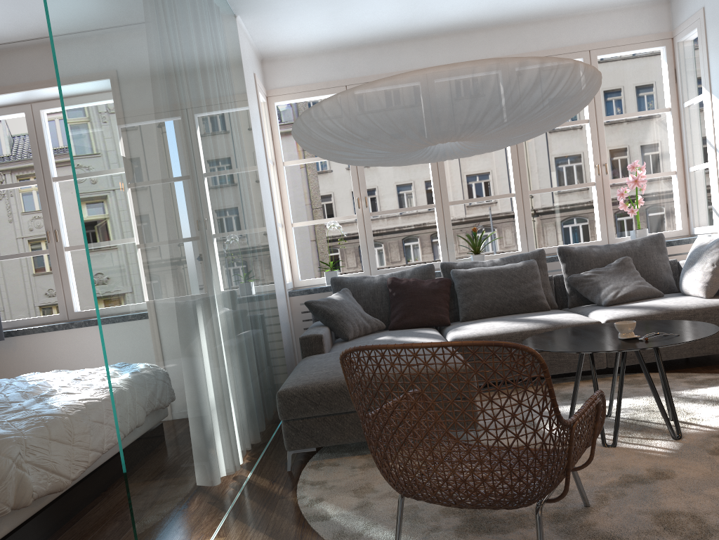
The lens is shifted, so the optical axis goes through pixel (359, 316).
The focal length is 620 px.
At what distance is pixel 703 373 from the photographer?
3831mm

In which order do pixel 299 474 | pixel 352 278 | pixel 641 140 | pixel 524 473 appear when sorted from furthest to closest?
pixel 641 140 → pixel 352 278 → pixel 299 474 → pixel 524 473

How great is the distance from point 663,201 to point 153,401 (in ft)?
177

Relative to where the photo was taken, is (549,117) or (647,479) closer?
(647,479)

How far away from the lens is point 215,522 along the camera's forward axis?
2.41 metres

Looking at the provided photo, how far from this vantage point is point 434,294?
4611mm

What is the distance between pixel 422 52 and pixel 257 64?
139cm

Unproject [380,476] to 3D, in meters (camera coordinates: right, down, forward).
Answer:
(0.10, 0.71, 2.77)

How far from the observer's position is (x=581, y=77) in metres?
2.53

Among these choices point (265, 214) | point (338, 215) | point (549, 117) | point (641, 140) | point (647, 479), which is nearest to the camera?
point (647, 479)

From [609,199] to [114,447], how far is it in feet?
14.3

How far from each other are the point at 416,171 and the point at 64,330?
56999 millimetres

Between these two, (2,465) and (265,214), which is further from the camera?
(265,214)

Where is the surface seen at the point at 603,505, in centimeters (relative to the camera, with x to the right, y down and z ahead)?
(85, 66, 217)

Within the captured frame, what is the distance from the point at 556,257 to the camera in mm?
5066

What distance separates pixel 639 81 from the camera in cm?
4893

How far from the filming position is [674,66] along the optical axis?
5227 millimetres

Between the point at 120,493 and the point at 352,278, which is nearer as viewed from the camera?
the point at 120,493

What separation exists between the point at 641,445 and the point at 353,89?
76.2 inches

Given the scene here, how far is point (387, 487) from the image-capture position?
8.58 feet

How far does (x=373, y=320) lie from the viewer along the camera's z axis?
4554 millimetres

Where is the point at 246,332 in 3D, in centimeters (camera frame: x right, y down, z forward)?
(-62, 8, 340)

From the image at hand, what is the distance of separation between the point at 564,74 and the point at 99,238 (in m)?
1.85
